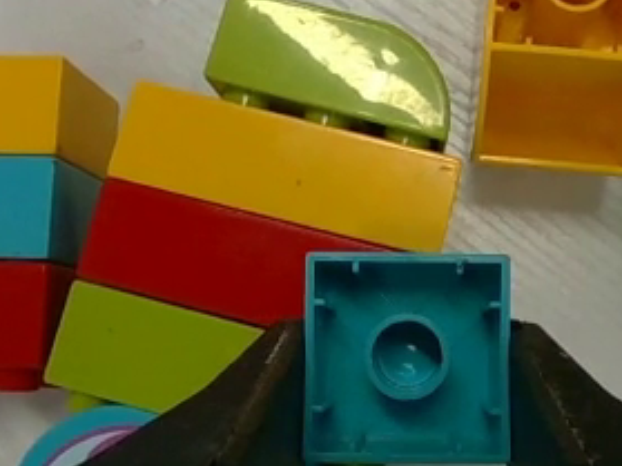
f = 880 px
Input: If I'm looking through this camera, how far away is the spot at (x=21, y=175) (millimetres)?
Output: 166 mm
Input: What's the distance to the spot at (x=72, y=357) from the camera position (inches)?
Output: 6.2 in
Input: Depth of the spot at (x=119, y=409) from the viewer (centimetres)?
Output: 15.8 cm
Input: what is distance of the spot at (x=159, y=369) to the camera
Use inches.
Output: 6.2 in
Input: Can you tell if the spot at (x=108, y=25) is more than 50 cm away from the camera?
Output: no
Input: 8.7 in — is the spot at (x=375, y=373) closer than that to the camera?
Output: yes
